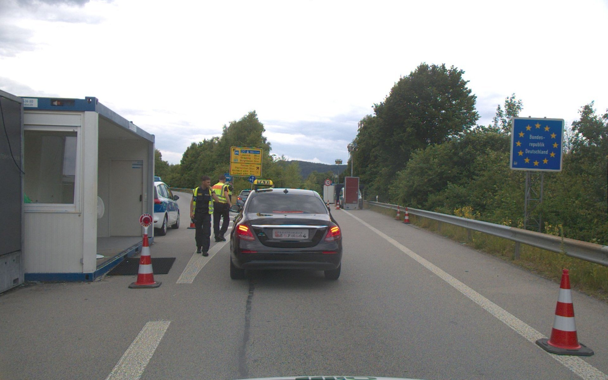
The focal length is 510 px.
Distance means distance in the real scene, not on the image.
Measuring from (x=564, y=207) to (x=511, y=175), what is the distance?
684cm

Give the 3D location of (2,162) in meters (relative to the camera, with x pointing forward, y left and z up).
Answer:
(7.05, 4.23, 0.32)

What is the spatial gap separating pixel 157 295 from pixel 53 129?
121 inches

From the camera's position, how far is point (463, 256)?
12194 mm

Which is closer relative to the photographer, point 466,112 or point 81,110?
point 81,110

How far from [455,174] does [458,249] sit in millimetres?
12735

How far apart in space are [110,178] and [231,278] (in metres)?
6.89

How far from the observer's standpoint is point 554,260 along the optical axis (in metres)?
10.7

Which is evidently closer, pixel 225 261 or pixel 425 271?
pixel 425 271

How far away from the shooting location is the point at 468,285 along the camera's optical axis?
8432 mm

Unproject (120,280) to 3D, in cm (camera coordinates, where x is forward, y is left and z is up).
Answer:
(757, 280, -131)

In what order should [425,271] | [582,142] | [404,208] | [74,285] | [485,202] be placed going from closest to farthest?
[74,285], [425,271], [582,142], [485,202], [404,208]

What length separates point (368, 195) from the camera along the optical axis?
165 feet

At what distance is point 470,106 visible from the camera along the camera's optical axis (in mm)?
43781

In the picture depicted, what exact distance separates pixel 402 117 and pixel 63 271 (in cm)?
3806

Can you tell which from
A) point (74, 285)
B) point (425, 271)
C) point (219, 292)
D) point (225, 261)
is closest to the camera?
point (219, 292)

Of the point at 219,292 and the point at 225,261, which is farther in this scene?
the point at 225,261

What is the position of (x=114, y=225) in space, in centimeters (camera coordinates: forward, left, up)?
(1385, 526, -100)

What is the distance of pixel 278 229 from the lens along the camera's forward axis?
761 centimetres

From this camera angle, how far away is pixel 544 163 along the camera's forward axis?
15.2 meters

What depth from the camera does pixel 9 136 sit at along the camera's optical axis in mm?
7263

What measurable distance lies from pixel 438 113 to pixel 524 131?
27995 millimetres

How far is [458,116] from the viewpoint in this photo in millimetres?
42963
